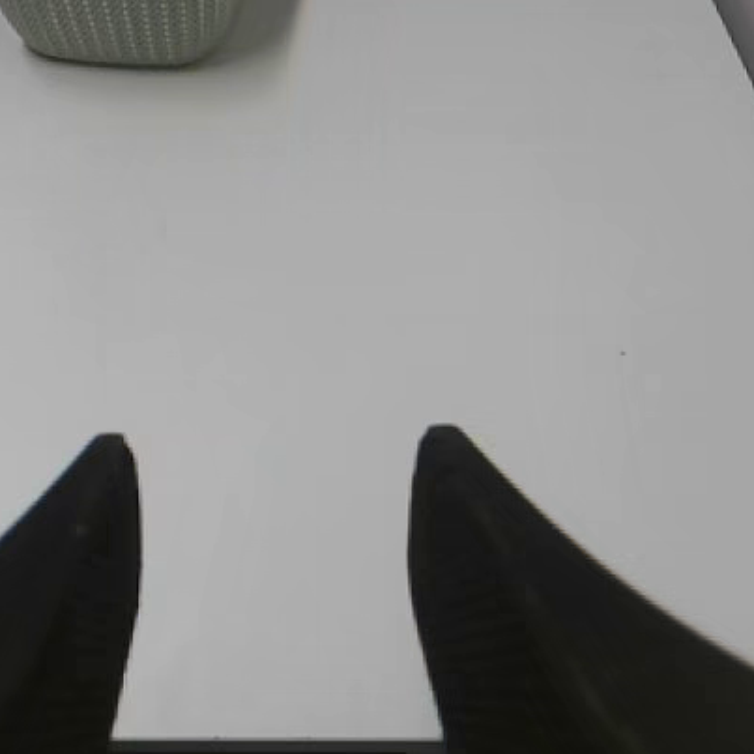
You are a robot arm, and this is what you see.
**Question:** whats the distance gripper tips -> the basket located at column 150, row 8
Reply in plain English.
**Answer:** Roughly 414mm.

